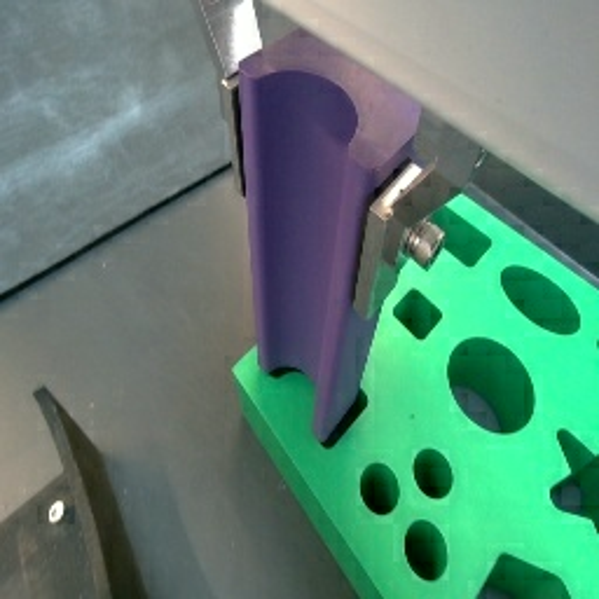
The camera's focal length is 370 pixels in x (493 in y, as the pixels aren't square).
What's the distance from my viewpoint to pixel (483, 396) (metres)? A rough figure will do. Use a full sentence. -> Pixel (483, 396) lies at roughly 0.27 m from the camera.
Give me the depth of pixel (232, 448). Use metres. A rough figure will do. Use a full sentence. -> Pixel (232, 448) has a depth from the camera of 0.27 m.
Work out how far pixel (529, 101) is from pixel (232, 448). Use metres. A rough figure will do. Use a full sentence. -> Going straight from pixel (529, 101) to pixel (232, 448) covers 0.25 m.
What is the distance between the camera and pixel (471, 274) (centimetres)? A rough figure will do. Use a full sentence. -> The distance between the lens and pixel (471, 274) is 27 cm.
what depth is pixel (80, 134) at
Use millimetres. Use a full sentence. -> Pixel (80, 134) sits 369 mm from the camera.
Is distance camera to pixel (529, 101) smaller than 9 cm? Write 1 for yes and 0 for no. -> 1
